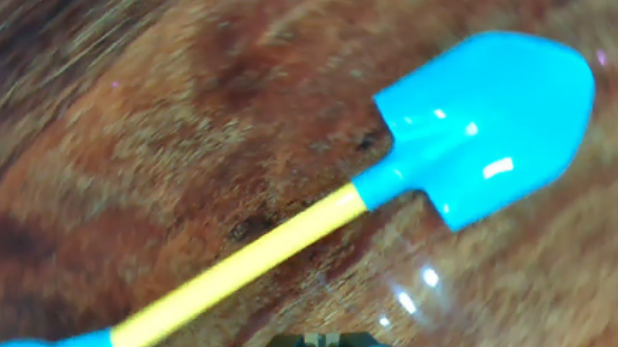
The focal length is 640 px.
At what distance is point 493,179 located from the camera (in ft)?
1.270

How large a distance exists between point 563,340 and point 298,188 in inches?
7.78

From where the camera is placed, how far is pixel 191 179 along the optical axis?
40.8 cm

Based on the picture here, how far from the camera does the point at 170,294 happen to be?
0.390 metres

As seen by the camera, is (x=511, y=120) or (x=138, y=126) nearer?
(x=511, y=120)

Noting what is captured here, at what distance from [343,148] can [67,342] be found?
21.0cm

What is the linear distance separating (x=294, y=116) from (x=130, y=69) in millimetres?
107

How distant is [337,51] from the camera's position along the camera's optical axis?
0.403 metres

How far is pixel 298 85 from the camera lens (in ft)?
1.327

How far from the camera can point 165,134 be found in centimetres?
40.7

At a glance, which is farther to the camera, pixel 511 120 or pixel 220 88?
pixel 220 88

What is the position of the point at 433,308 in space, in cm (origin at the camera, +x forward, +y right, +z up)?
(40.8, 8.1, -8.7)

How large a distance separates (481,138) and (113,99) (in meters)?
0.230

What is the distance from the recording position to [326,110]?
405mm

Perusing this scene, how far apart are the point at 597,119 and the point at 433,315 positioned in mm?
163

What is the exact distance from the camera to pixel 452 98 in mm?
385

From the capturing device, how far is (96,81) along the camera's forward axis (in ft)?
1.333

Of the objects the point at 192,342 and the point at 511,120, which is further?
the point at 192,342

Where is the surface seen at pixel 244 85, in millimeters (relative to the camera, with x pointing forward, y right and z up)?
(405, -41, 56)

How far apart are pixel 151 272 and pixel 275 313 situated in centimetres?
8.3

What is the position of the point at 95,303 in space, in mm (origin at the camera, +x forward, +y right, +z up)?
(411, -136, -83)
